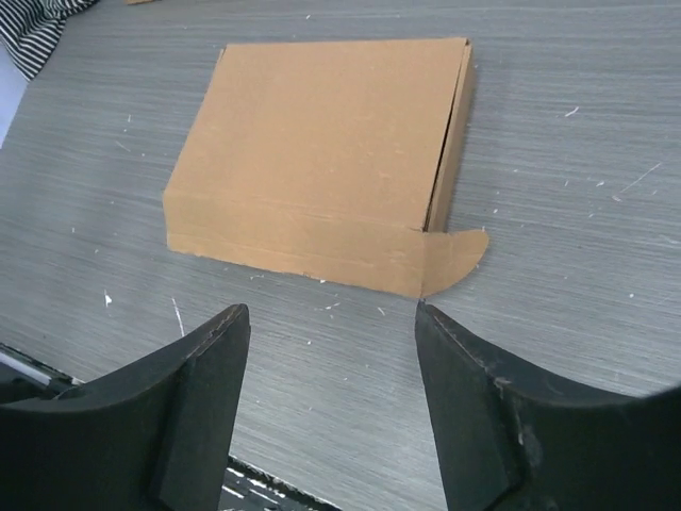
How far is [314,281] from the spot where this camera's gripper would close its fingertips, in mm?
264

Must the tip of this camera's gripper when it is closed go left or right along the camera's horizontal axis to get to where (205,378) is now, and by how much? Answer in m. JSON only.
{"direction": "left", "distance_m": 0.029}

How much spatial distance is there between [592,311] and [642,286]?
41mm

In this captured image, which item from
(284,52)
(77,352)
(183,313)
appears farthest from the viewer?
(77,352)

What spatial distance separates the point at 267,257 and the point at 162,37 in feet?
1.294

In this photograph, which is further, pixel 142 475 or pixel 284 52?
pixel 284 52

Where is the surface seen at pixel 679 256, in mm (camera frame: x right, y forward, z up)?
(266, 319, 3)

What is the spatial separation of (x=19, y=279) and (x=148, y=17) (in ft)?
1.309

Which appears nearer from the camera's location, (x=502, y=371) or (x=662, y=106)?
(x=502, y=371)

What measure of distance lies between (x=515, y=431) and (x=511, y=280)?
0.311 m

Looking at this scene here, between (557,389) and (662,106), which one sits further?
(662,106)

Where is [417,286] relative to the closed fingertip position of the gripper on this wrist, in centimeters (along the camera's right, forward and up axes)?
(6.6, 17.4, -0.3)

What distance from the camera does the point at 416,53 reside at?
0.358 metres

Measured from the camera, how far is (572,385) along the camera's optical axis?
0.075 meters

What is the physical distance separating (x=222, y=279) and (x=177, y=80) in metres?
0.279

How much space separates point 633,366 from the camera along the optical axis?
313 mm

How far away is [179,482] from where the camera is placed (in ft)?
0.280

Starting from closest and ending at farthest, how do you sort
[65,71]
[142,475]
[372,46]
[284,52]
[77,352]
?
[142,475] < [372,46] < [284,52] < [77,352] < [65,71]

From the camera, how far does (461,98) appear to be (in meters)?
0.339

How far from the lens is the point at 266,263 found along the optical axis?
1.218 feet

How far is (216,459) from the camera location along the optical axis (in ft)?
0.362

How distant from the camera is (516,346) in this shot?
0.342 meters

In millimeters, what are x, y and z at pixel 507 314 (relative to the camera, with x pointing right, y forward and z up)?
(145, 350, -45)

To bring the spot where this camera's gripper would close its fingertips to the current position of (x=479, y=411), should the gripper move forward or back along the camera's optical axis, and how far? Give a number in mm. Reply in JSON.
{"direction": "back", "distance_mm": 65}

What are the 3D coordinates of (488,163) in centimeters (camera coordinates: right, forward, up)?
(14.1, 38.1, 8.9)

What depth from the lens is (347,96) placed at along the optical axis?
365 millimetres

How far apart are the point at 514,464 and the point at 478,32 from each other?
0.445 metres
